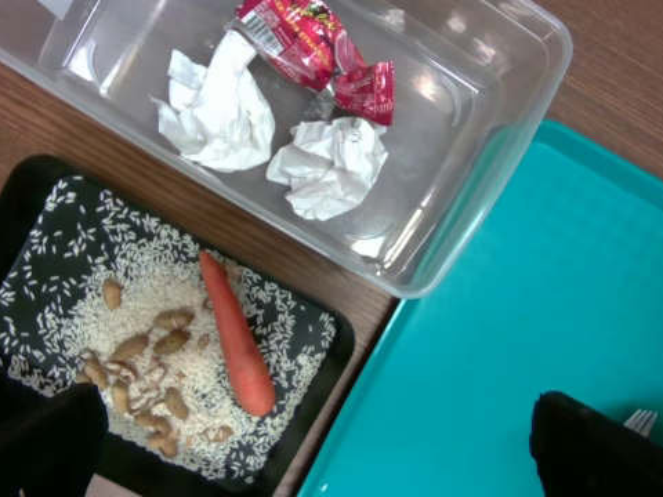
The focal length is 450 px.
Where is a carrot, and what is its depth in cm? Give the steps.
Location: (250, 374)
Endpoints: (208, 253), (262, 414)
Apparent size = √((262 - 208)² + (414 - 253)²) = 170 px
Physical size ≈ 12.6 cm
Distance from the camera = focal length · physical size / apparent size = 450 · 12.6 / 170 = 33.4 cm
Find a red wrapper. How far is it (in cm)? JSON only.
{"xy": [293, 28], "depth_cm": 31.7}
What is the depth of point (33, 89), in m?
0.342
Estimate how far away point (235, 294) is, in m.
0.351
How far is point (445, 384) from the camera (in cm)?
36.5
